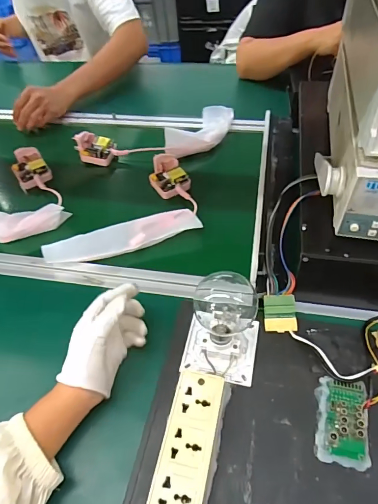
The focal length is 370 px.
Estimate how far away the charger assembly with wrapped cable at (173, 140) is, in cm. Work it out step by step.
Edges: (75, 148), (234, 116)
Physical size ≈ 34.0 cm
Apparent size = √((234 − 75)² + (148 − 116)²) = 162 px
Distance from the camera = focal length × physical size / apparent size = 370 × 34.0 / 162 = 77.7 cm
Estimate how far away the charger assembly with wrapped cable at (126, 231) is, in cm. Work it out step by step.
Edges: (41, 254), (195, 200)
Physical size ≈ 28.2 cm
Apparent size = √((195 − 41)² + (254 − 200)²) = 163 px
Distance from the camera = focal length × physical size / apparent size = 370 × 28.2 / 163 = 64.0 cm
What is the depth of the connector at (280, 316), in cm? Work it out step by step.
Edges: (280, 294), (280, 333)
Physical size ≈ 5.0 cm
Apparent size = 333 − 294 = 39 px
Distance from the camera = focal length × physical size / apparent size = 370 × 5.0 / 39 = 47.4 cm
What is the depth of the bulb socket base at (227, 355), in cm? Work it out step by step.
Edges: (185, 345), (255, 354)
Physical size ≈ 8.8 cm
Apparent size = √((255 − 185)² + (354 − 345)²) = 71 px
Distance from the camera = focal length × physical size / apparent size = 370 × 8.8 / 71 = 45.9 cm
